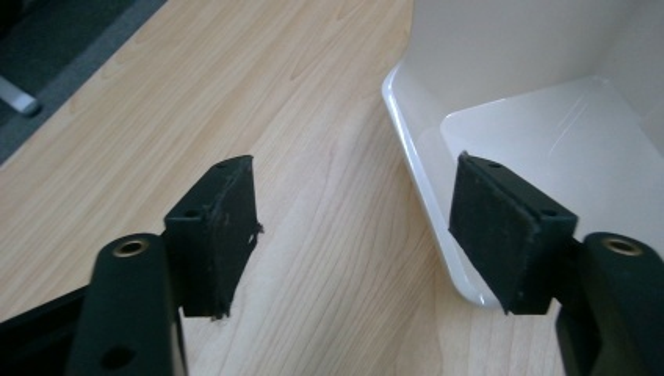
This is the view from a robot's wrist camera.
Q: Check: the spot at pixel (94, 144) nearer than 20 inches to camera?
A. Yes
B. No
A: A
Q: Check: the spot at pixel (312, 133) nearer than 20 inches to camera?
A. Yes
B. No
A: A
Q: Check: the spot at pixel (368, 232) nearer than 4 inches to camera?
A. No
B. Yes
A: A
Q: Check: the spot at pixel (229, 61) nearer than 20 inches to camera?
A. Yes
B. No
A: A
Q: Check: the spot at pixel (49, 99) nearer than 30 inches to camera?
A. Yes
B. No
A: B
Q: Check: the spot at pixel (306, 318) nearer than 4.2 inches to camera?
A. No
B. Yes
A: A
